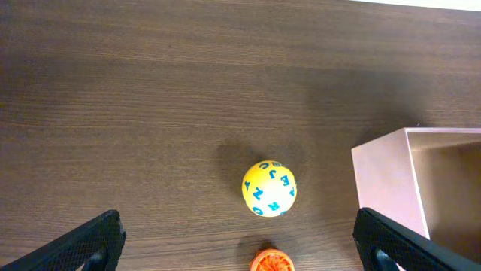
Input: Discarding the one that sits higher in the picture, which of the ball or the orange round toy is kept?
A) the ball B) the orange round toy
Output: B
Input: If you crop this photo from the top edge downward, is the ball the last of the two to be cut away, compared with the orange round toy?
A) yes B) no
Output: B
